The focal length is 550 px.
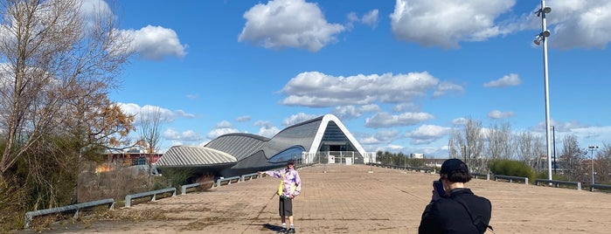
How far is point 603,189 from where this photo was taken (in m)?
25.1

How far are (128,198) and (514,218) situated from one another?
35.4ft

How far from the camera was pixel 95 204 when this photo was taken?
46.3 ft

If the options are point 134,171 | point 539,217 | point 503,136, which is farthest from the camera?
point 503,136

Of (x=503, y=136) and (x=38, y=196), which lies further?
(x=503, y=136)

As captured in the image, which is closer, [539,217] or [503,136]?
[539,217]

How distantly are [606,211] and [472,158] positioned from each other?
187 ft

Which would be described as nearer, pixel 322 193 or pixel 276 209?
pixel 276 209

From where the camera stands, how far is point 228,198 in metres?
20.8

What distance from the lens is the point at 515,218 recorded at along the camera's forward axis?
13.5m

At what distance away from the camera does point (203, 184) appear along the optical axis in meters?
27.4

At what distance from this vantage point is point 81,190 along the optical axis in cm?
1733

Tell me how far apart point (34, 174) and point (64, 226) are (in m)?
1.28

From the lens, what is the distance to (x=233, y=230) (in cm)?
1152

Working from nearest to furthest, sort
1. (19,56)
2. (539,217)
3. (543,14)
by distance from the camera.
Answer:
(19,56) → (539,217) → (543,14)

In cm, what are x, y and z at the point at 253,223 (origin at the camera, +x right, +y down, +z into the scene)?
(-120, 247, 1286)

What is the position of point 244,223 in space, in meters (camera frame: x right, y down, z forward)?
(-1.40, 2.45, 12.67)

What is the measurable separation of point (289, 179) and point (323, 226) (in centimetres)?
149

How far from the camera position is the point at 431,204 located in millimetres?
3623

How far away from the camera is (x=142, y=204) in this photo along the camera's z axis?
17.6m

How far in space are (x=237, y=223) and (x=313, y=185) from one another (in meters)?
18.0

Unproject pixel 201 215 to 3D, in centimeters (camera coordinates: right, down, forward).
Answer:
(-274, 259, 1457)

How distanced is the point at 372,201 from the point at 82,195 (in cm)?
967
